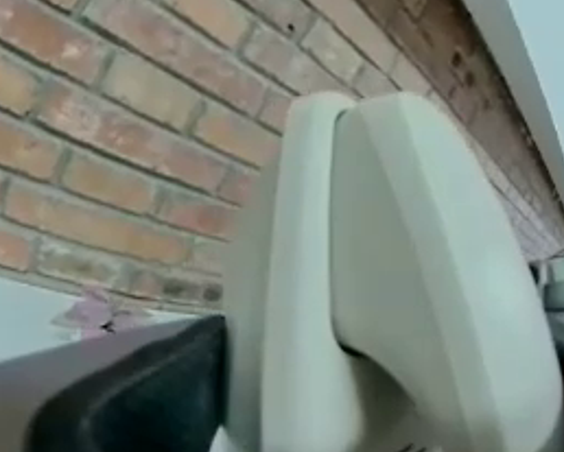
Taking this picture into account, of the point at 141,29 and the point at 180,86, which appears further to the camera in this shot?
the point at 180,86

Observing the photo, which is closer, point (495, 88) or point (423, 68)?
point (423, 68)

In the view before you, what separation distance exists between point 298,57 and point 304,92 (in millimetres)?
51

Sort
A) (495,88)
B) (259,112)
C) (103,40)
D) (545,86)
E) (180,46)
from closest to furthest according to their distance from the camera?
1. (103,40)
2. (180,46)
3. (259,112)
4. (545,86)
5. (495,88)

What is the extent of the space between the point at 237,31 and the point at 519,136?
2.919 feet

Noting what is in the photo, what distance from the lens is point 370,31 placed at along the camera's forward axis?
1.435 feet

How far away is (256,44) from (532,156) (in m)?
1.04

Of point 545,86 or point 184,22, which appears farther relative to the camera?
point 545,86

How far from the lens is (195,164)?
1.404 feet

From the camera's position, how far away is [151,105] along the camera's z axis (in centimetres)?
37.0

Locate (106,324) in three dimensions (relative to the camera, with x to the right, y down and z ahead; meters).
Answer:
(-0.172, 0.097, 0.324)

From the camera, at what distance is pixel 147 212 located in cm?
42.7

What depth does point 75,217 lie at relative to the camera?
0.39 m

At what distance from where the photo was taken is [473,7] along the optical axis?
0.42 metres

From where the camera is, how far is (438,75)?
54.0 cm

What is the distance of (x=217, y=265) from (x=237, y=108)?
23.1 centimetres

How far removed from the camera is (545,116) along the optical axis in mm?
605

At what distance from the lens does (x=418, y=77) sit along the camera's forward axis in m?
0.52

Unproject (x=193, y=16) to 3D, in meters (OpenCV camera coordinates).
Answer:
(-0.113, -0.231, 0.339)

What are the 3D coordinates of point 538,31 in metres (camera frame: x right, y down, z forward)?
(0.464, -0.358, 0.417)

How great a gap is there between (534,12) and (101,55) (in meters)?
0.67

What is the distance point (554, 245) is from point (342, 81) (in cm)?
197.0

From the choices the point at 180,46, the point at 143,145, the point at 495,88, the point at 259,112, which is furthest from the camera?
the point at 495,88
